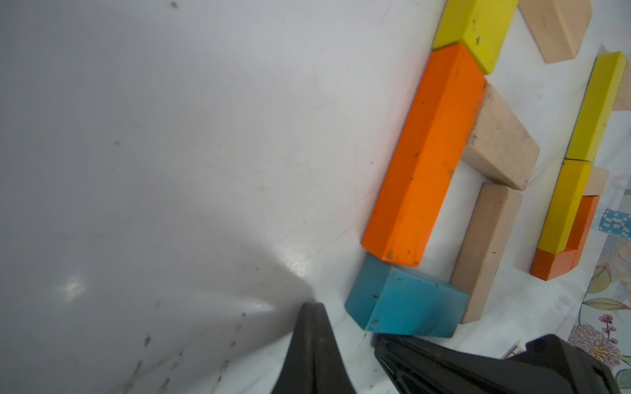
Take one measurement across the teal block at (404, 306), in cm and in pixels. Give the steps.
Actual size: about 3.1 cm
Opposite edges: (394, 334), (418, 272)
Apparent size = sqrt((418 - 394)^2 + (334 - 272)^2) = 66 px
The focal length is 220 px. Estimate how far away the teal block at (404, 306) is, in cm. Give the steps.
Depth = focal length * actual size / apparent size = 220 * 3.1 / 66 = 10.3 cm
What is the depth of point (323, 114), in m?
0.079
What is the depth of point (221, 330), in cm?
7.9
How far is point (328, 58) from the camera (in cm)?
7.5
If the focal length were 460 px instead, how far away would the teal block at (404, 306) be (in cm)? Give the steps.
Depth = focal length * actual size / apparent size = 460 * 3.1 / 66 = 21.6 cm
